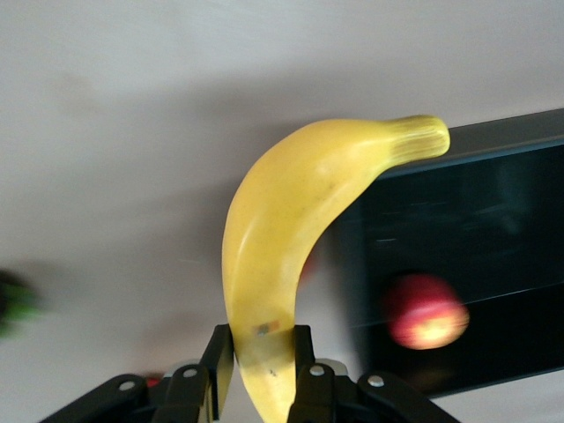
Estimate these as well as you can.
Prompt: Check whether the distance from the camera to the banana at [282, 256] is below 20 centimetres. Return a boolean.
Response: True

Prompt: i need the depth for the box at [476, 229]
Report lengths in centimetres. Just the number.
Response: 37.1

Prompt: How much greater is the camera distance to pixel [396, 267] than to pixel [362, 104] in centimetres? Just the number.
Response: 8.3

Prompt: which is nearer, pixel [217, 284] or pixel [253, 182]
Response: pixel [253, 182]

Prompt: Judging from the image, how far is the box at [476, 229] from the banana at [282, 256] in centimetres? Just the number.
Response: 31.5

Prompt: Quick one: depth of pixel [120, 46] in centimetres? Just the number.
Response: 25.5

Prompt: How far away from the viewer does pixel [181, 330] sit in centimetres? Just the number.
Response: 37.9

Prompt: Quick one: depth of pixel [315, 276] in centimetres? Just the number.
Response: 37.4

